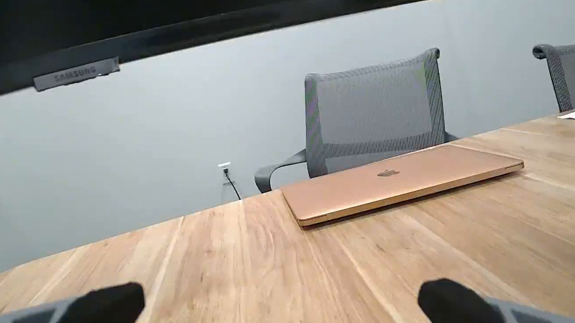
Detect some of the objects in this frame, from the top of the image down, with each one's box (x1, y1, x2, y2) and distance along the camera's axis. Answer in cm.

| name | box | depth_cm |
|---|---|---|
| gray mesh chair | [255, 49, 456, 192] | 138.7 |
| rose gold laptop | [282, 143, 523, 226] | 59.4 |

